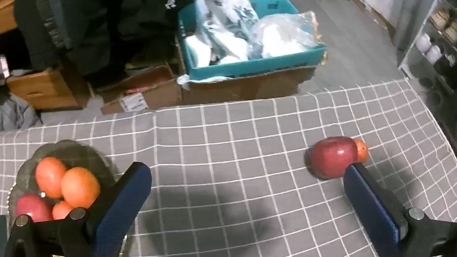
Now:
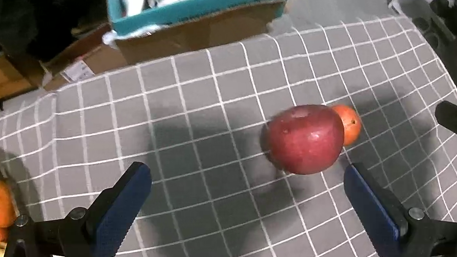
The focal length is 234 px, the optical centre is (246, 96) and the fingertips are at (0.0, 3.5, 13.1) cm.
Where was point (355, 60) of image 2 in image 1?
[366, 112]
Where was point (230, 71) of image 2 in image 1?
[287, 114]
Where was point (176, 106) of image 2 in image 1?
[250, 133]
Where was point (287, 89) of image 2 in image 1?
[321, 128]
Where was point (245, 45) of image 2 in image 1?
[297, 98]
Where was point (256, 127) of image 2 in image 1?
[302, 151]
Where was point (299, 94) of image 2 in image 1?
[328, 132]
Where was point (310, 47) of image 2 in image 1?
[336, 102]
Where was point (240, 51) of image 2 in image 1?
[293, 101]
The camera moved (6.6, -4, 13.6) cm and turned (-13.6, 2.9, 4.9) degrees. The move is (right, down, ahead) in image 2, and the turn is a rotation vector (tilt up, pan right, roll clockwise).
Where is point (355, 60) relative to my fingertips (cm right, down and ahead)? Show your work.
In image 1: (366, 112)
Lens distortion: too large to triangulate
Estimated depth: about 30.3 cm
Right of the camera: about 15.5 cm
Down from the camera: about -5.0 cm
From the fingertips = (right, down, depth) - fingertips = (15.5, -5.0, 30.3) - (0.0, 3.5, 13.1) = (15.5, -8.5, 17.2) cm
Between the fingers? no
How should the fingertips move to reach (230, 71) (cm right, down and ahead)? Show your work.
In image 1: (287, 114)
Lens distortion: small
Corrected for the turn = (287, 114) rotated by (13.6, -2.9, -4.9) degrees = (274, 55)
Parallax in x = 274 - 230 = 44 px
Pixels from centre = 274 - 246 = 28 px
Depth = (focal length * move right - pixels from centre * move ahead) / parallax = (234 * 6.6 - 28 * 13.6) / 44 = (1544.4 - 380.8) / 44 = 1163.6 / 44 = 26.4 cm
Right of the camera = (x - centre x) * depth / focal length = (230 - 246) * 26.4 / 234 = -1.8 cm
Down from the camera = (y - centre y) * depth / focal length = (71 - 96) * 26.4 / 234 = -2.8 cm
From the fingertips = (right, down, depth) - fingertips = (-1.8, -2.8, 26.4) - (0.0, 3.5, 13.1) = (-1.8, -6.3, 13.3) cm
Between the fingers? no
